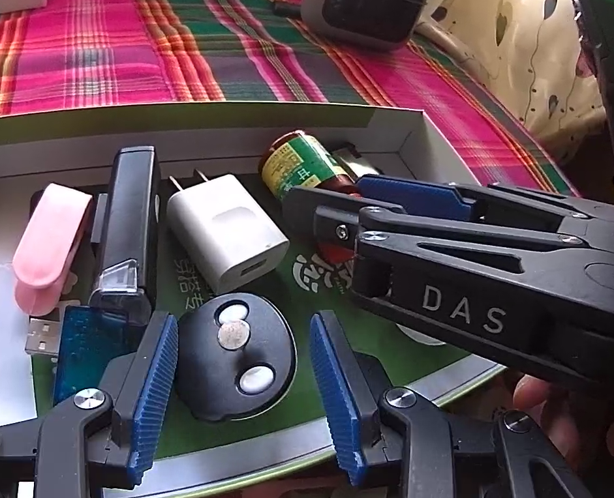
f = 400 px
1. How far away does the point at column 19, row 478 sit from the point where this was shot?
Roughly 5.8 centimeters.
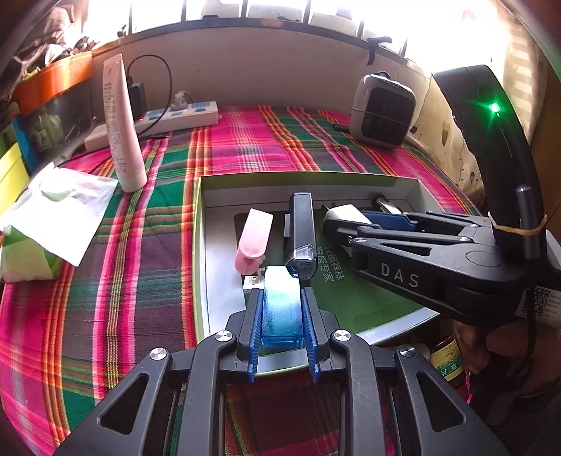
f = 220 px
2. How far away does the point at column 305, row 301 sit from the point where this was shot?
Roughly 10.6 centimeters.
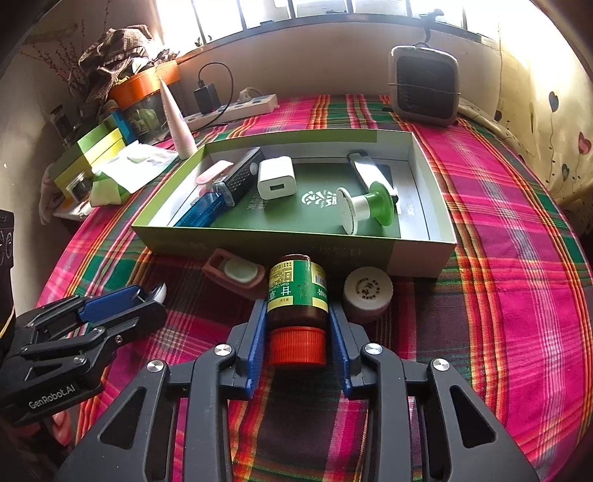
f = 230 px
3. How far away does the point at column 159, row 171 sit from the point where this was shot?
Roughly 30.5 centimeters.
